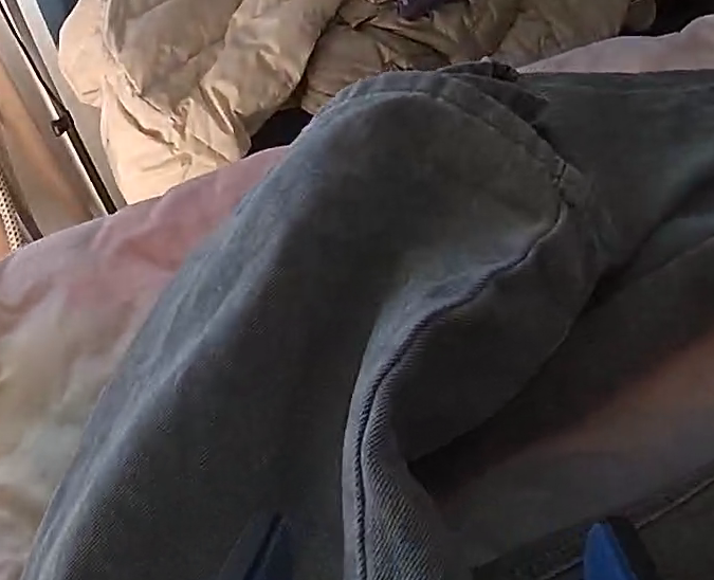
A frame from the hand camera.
How far does the camera sit from the spot at x=207, y=348? I need it in centimetres. Roughly is fine. Maybe 20 cm.
Find the depth of the spot at x=452, y=116. I need it in centimetres. Roughly is fine. Close to 23 cm.
Estimate the real-world distance between the spot at x=543, y=288 and the spot at x=352, y=318. I need it in centimetres. Roughly is fine. Just about 6 cm.
